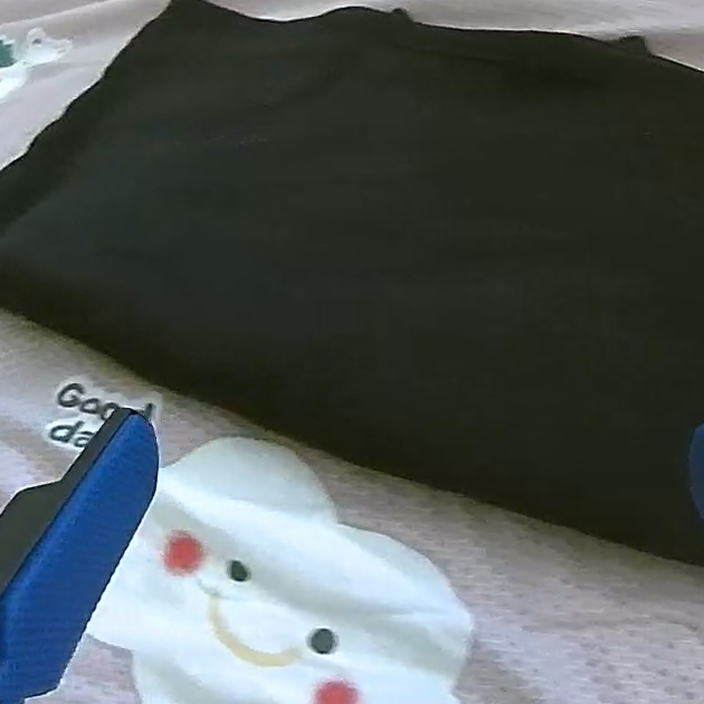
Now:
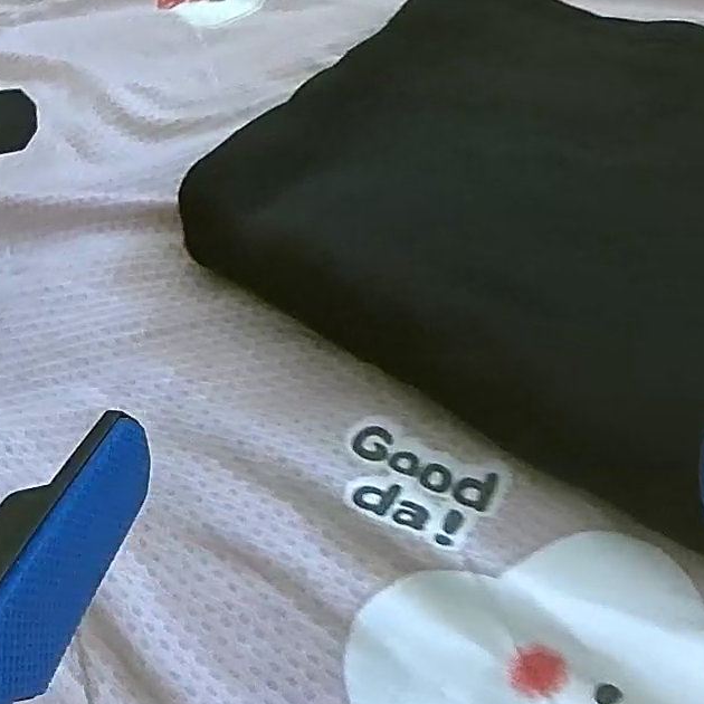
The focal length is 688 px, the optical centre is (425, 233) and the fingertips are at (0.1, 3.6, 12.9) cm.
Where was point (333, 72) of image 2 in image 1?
[58, 122]
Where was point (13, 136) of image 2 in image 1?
out of view
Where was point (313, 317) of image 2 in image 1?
[45, 318]
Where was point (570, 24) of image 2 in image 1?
[251, 34]
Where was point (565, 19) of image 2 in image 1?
[247, 31]
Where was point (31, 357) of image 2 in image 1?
out of view
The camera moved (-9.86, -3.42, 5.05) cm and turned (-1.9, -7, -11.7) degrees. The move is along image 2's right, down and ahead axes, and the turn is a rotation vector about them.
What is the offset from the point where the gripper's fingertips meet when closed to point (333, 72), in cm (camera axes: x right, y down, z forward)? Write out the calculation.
In image 1: (58, 122)
Lens distortion: too large to triangulate
Estimated depth ~ 30.1 cm
Right of the camera ~ -4.1 cm
Down from the camera ~ -7.3 cm
From the fingertips = (right, down, depth) - fingertips = (-4.1, -7.3, 30.1) - (0.1, 3.6, 12.9) = (-4.2, -10.9, 17.2) cm
Between the fingers? no
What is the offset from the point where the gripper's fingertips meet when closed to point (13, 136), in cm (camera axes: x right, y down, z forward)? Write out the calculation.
In image 1: out of view, so can't triangulate
Estimated depth ~ 17.7 cm
Right of the camera ~ -12.2 cm
Down from the camera ~ -2.9 cm
From the fingertips = (right, down, depth) - fingertips = (-12.2, -2.9, 17.7) - (0.1, 3.6, 12.9) = (-12.3, -6.5, 4.8) cm
Between the fingers? no
